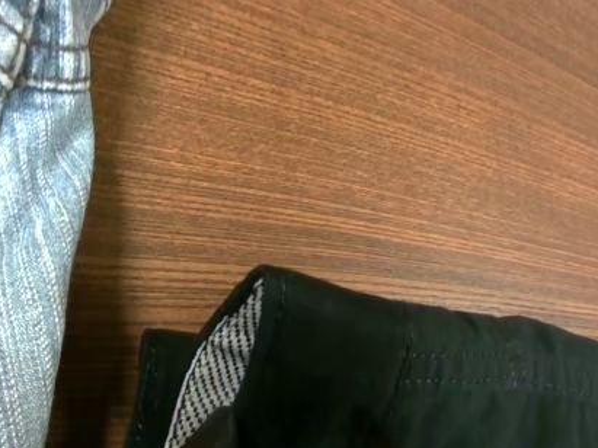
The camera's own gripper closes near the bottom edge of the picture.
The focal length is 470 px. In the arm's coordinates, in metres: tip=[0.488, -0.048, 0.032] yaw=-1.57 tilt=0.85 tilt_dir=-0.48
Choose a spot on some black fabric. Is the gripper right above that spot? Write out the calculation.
Black fabric: pixel (560, 431)
Spot straight below the gripper: (278, 428)
Error right in the picture ~ 0.113 m
Error up in the picture ~ -0.005 m
Picture right, in the arm's axes = (cos(yaw), sin(yaw)) = (cos(-1.57), sin(-1.57)) = (0.001, -1.000)
Picture up, in the arm's axes = (-sin(yaw), cos(yaw)) = (1.000, 0.001)
Move = error right * picture right + error up * picture up = 0.113 * (0.001, -1.000) + (-0.005) * (1.000, 0.001) = (-0.005, -0.113) m
New position = tip + move = (0.488, -0.048) + (-0.005, -0.113) = (0.483, -0.161) m
Distance to move = sqrt((-0.005)**2 + (-0.113)**2) = 0.113 m
Lined up (within 0.02 m)? 0.113 >= 0.02, so no
